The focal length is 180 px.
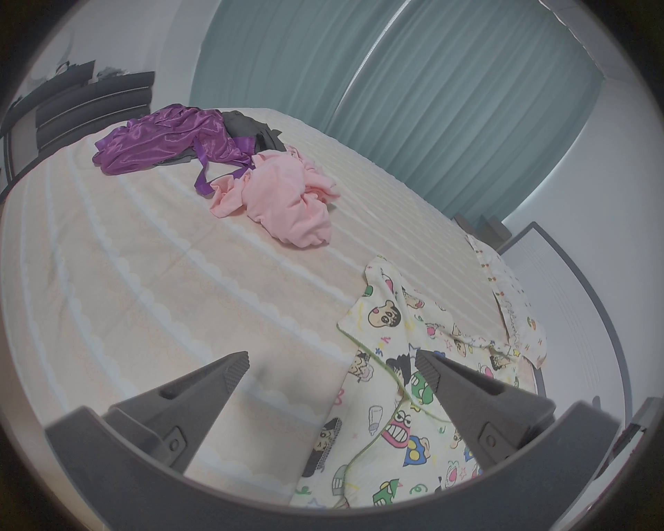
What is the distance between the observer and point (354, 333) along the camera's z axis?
0.708ft

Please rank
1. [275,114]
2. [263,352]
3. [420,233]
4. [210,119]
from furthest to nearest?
1. [275,114]
2. [420,233]
3. [210,119]
4. [263,352]

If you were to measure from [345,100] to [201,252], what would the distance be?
4.775 ft

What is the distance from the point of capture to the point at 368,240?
1.254ft

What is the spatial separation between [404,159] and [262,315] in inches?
57.15

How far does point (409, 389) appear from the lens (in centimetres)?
19.1

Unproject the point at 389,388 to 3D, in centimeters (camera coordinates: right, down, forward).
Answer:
(7.1, 14.9, 18.5)

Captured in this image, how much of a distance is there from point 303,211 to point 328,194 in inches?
4.35

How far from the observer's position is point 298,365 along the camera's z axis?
0.171m

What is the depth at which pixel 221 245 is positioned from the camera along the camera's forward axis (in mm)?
216

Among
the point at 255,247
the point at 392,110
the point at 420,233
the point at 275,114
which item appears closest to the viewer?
the point at 255,247

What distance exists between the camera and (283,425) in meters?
0.127

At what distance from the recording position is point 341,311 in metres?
0.236

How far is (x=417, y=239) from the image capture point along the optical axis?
525 mm

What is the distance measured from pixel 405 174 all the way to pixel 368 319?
1385mm

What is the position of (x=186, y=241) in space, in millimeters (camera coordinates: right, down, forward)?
(-188, -31, 193)

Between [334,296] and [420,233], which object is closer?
[334,296]

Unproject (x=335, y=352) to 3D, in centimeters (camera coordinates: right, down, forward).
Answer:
(0.6, 10.2, 19.7)

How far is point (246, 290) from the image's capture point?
196 mm

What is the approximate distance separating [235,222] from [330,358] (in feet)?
0.762

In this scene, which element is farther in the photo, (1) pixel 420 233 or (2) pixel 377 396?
(1) pixel 420 233

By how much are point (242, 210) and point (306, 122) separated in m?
1.383

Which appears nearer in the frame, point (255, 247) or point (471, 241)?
point (255, 247)
